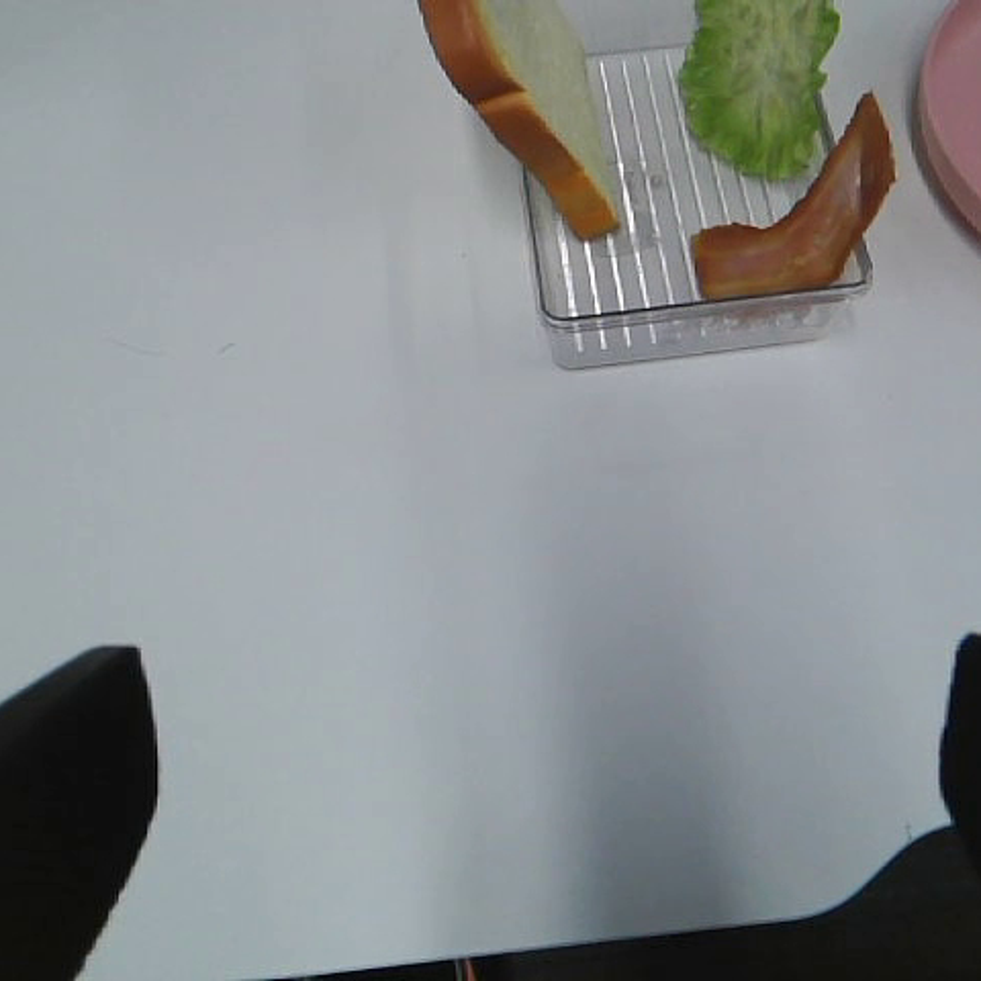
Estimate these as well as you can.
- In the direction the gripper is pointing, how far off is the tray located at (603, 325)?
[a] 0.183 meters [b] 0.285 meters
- b
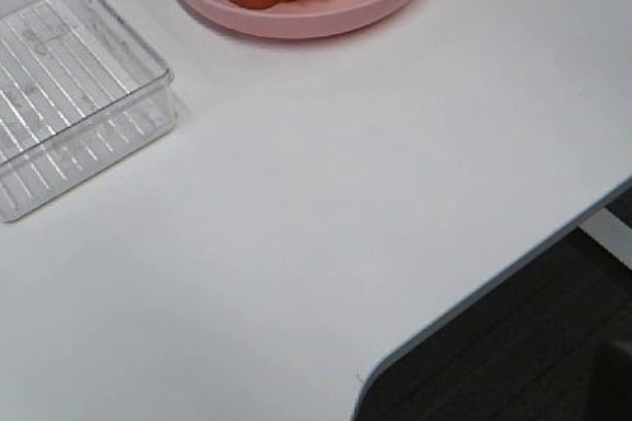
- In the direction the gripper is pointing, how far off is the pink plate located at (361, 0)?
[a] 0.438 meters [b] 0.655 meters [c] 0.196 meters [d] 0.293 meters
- a
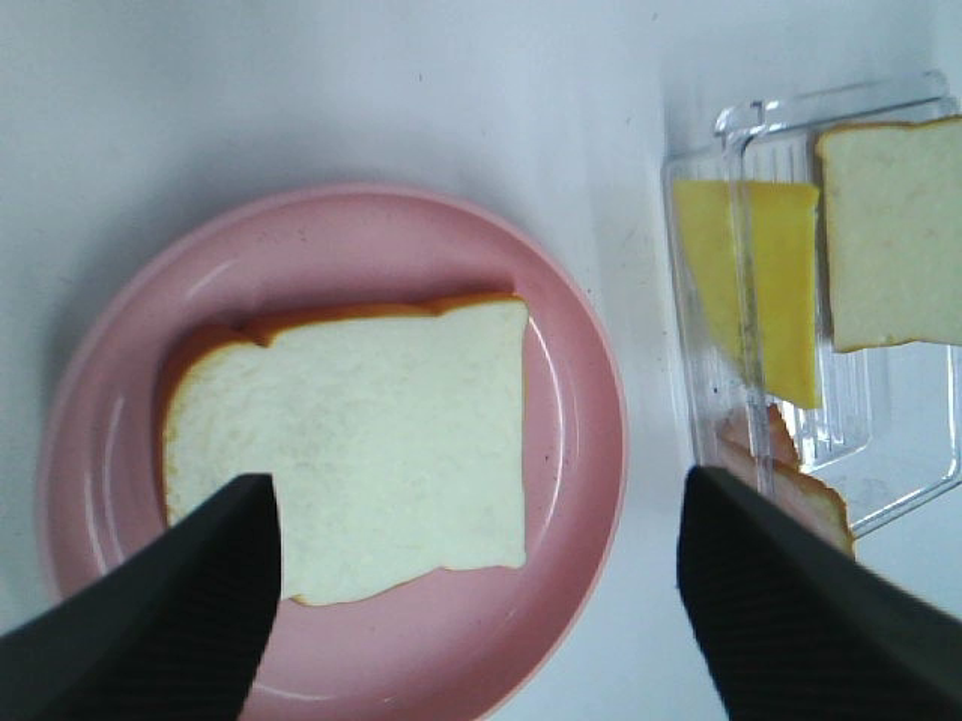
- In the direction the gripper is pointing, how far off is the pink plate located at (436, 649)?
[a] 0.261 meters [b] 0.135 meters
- b
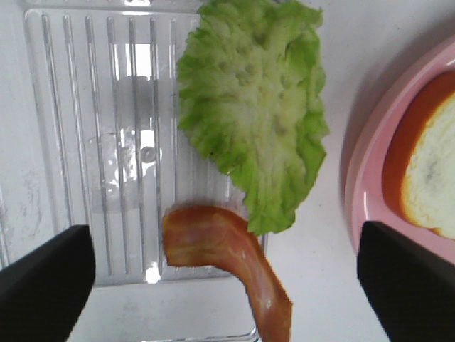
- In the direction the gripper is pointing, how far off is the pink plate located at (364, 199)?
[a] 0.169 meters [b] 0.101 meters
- b
